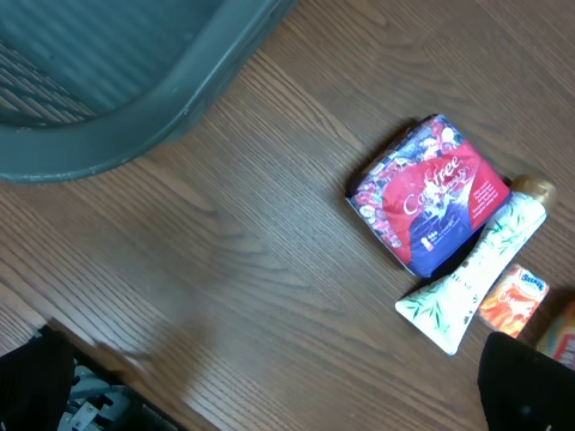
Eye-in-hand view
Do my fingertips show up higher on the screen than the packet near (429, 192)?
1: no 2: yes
1
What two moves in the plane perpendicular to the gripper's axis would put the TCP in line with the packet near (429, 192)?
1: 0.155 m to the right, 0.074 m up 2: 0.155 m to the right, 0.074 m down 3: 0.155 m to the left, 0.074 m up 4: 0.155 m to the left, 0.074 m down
2
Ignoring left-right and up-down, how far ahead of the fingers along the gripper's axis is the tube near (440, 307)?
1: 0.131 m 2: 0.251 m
2
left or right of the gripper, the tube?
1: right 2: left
1
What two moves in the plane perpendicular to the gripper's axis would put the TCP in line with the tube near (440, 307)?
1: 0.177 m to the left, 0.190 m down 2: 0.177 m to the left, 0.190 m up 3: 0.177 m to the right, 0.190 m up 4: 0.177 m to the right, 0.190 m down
4
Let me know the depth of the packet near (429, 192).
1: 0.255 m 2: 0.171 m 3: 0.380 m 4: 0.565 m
3
